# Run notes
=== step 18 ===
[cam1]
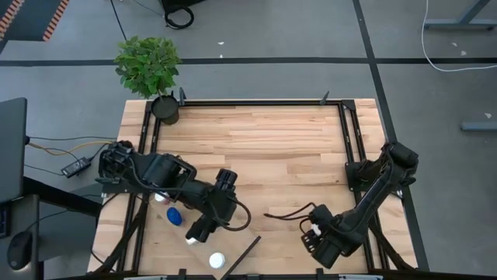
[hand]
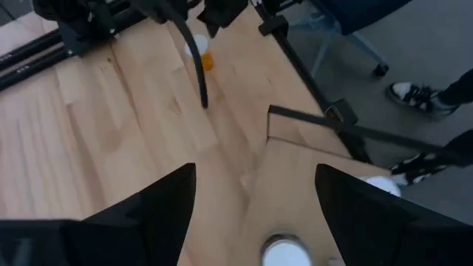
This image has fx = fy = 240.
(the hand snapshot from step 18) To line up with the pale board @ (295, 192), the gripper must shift right.
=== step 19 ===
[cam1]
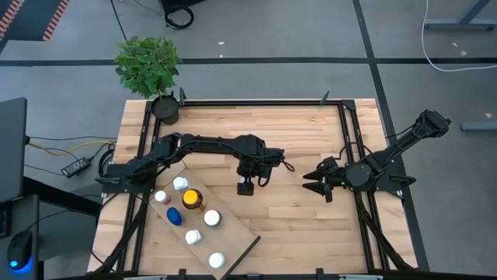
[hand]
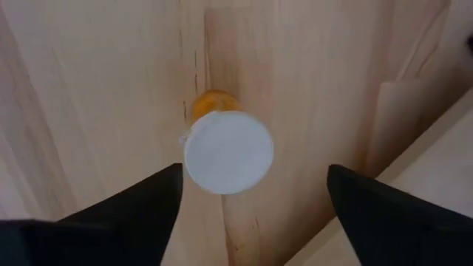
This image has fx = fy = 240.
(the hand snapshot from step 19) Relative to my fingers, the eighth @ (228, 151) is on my left.
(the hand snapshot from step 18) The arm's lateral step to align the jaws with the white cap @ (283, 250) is 3.8 centimeters right.
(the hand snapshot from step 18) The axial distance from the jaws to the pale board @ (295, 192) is 22.8 centimeters.
